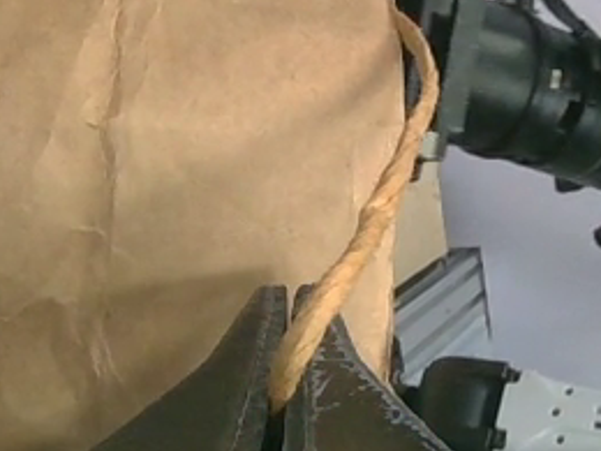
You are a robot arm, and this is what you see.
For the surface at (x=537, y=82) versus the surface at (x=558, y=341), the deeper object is the surface at (x=558, y=341).
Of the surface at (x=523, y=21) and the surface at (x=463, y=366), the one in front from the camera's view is the surface at (x=523, y=21).
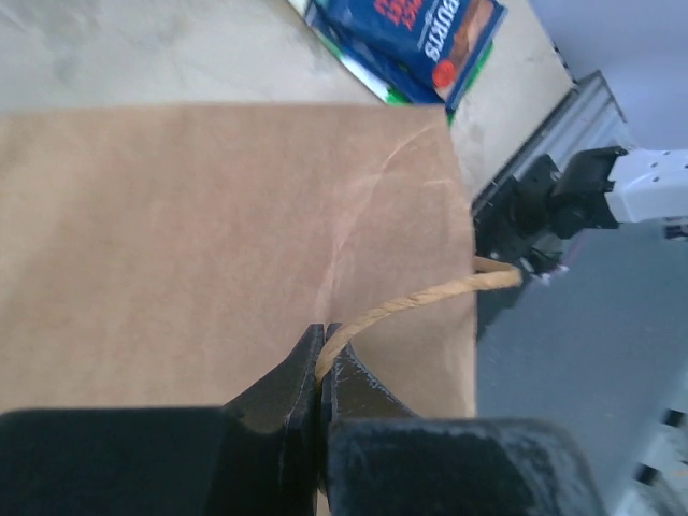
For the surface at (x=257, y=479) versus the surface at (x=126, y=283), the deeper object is the surface at (x=126, y=283).
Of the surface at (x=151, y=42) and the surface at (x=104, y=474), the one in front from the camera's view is the surface at (x=104, y=474).
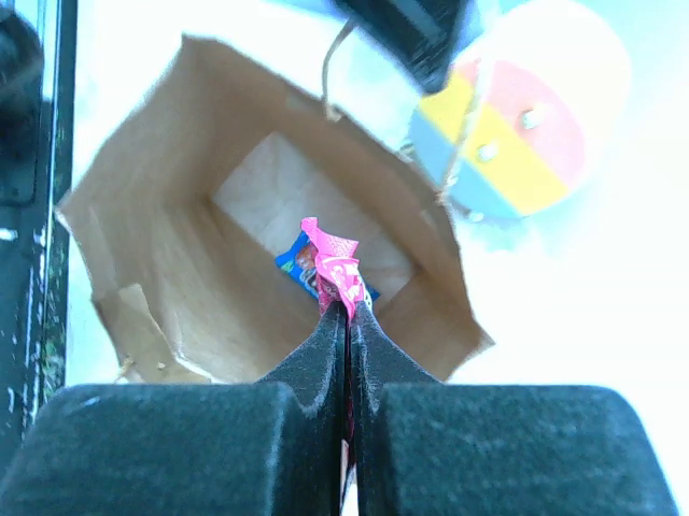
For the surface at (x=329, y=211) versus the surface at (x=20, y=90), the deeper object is the surface at (x=329, y=211).
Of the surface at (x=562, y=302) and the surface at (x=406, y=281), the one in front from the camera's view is the surface at (x=406, y=281).
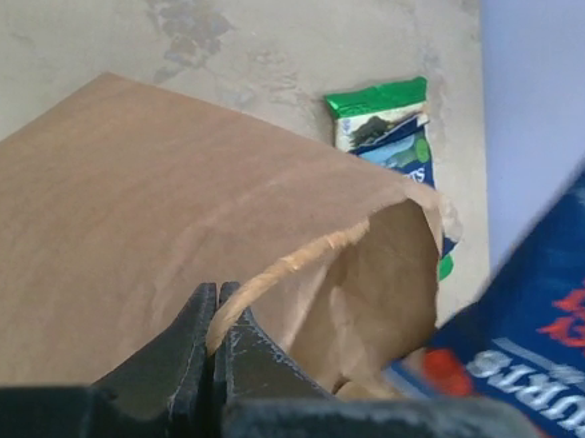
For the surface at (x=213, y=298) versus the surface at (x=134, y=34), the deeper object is the surface at (x=134, y=34).
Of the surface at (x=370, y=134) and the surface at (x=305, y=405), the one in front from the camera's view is the surface at (x=305, y=405).
